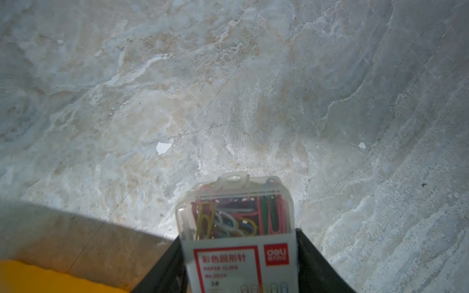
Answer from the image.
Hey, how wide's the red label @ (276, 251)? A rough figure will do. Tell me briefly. The red label @ (276, 251) has a width of 1 centimetre.
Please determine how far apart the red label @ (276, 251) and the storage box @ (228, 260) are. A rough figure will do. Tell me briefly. Between the red label @ (276, 251) and the storage box @ (228, 260), the distance is 2 centimetres.
